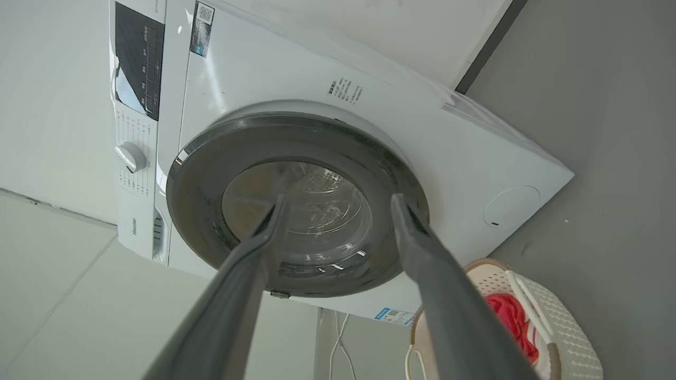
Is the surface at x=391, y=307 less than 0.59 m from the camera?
no
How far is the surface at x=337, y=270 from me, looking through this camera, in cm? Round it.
63 cm, roughly.
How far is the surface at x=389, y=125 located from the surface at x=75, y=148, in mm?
They're about 1405 mm apart.
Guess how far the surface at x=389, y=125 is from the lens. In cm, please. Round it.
Around 43 cm.
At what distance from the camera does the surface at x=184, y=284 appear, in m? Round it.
Close to 1.28 m.
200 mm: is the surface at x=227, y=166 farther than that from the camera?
yes
